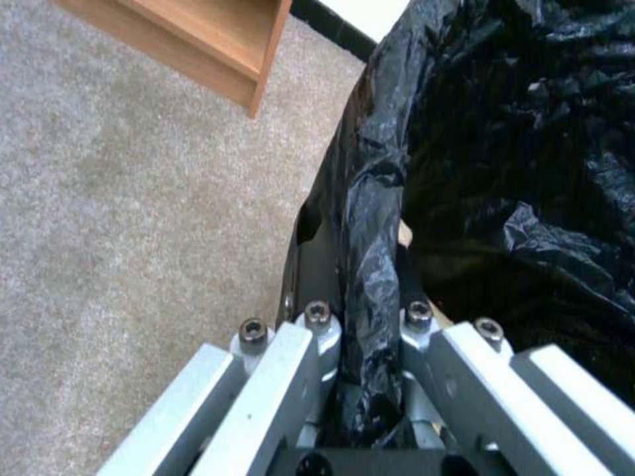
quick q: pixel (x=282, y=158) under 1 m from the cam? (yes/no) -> yes
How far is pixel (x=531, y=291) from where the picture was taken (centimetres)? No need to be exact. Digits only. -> 21
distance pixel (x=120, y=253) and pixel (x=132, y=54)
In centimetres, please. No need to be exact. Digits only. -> 26
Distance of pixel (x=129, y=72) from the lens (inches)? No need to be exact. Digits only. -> 19
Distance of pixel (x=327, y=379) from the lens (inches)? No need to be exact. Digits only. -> 4
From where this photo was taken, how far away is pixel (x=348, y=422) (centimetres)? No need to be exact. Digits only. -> 9
